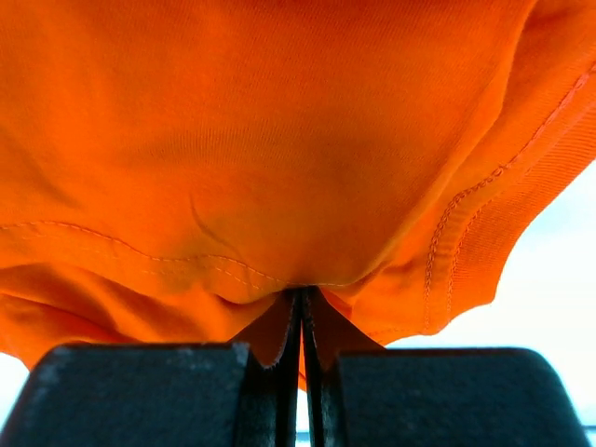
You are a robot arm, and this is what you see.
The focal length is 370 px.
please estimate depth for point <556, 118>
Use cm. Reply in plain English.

The camera is separated from point <556, 118> by 9.6 centimetres.

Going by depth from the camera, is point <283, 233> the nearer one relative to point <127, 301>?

Yes

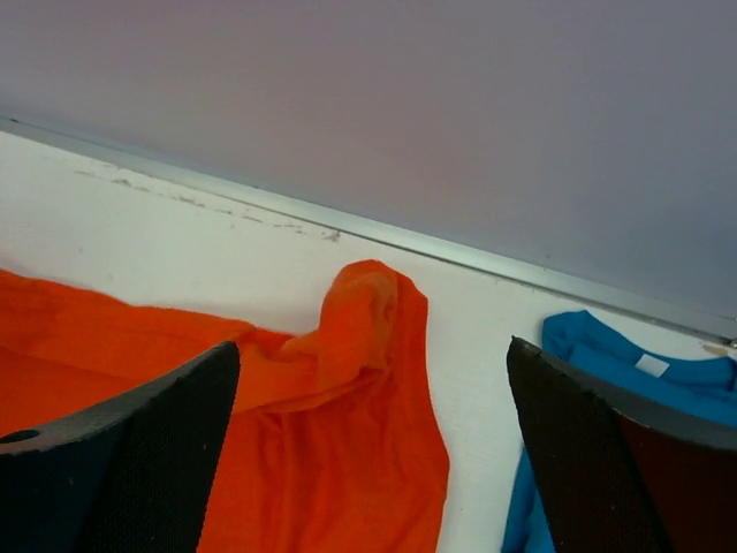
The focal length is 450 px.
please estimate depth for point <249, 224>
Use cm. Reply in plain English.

The camera is separated from point <249, 224> by 46.2 centimetres.

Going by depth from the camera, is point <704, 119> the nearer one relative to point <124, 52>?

Yes

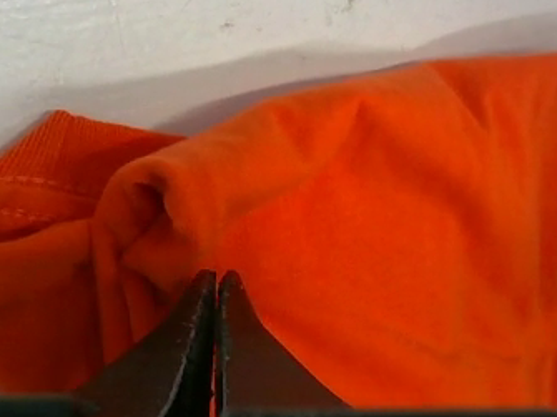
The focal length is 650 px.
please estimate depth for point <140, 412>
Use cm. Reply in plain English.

The camera is separated from point <140, 412> by 7.4 centimetres.

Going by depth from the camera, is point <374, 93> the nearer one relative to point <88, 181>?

No

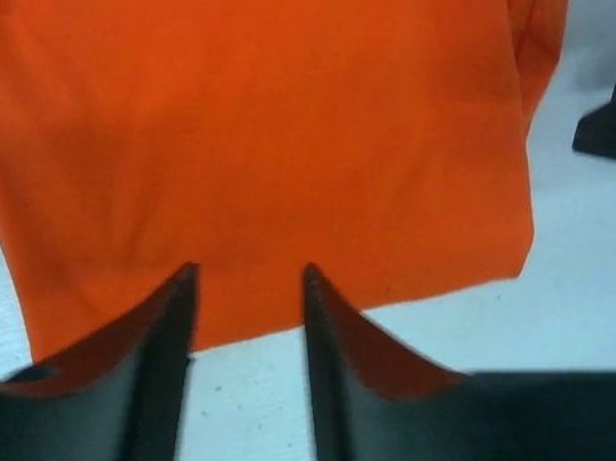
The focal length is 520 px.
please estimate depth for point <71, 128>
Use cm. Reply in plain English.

The camera is separated from point <71, 128> by 19.5 centimetres.

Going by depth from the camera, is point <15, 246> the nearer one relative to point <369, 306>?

Yes

